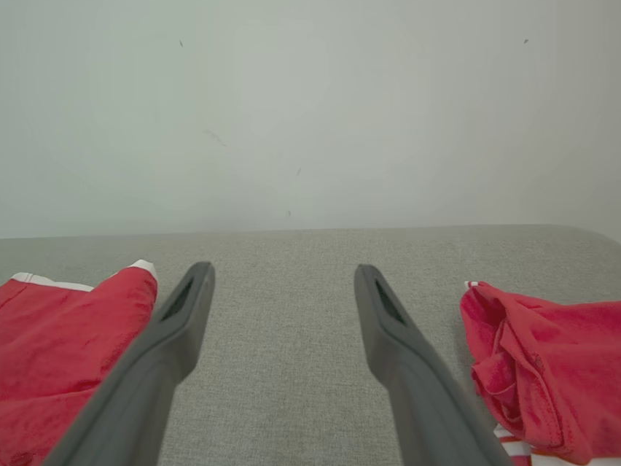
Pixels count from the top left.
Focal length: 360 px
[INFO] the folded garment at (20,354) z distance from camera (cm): 24.0
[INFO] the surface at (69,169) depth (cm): 75.3
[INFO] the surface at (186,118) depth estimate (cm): 68.1
